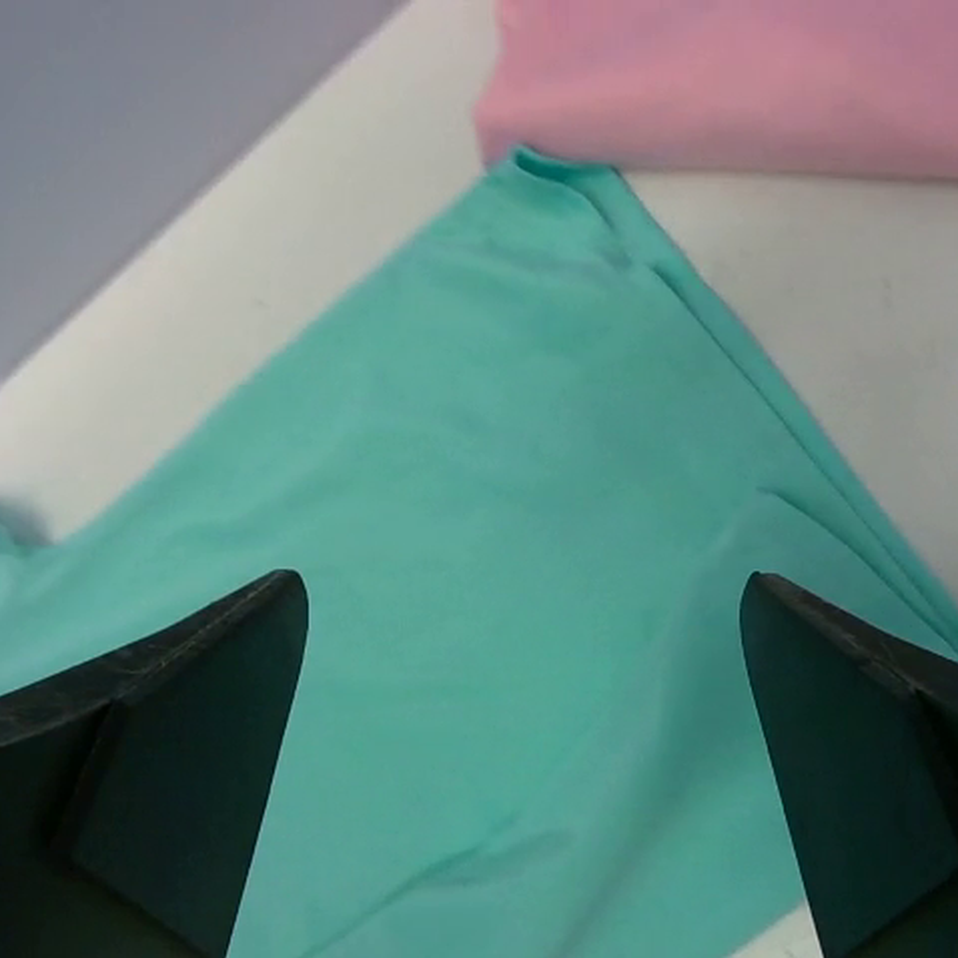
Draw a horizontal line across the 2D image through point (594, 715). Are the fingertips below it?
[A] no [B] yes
A
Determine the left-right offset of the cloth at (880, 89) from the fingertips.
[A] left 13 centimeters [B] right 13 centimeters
B
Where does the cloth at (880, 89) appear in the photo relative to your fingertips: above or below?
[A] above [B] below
A
